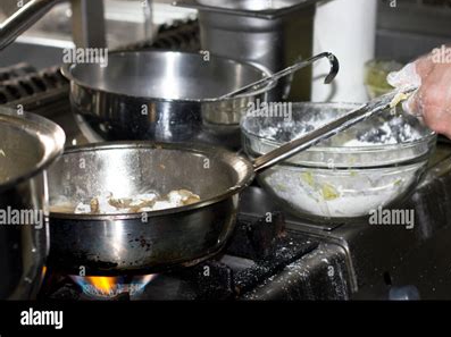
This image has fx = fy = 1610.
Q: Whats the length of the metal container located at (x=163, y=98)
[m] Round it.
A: Approximately 0.3 metres.
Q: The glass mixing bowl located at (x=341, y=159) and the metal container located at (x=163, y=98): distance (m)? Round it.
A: Estimated: 0.3 metres.
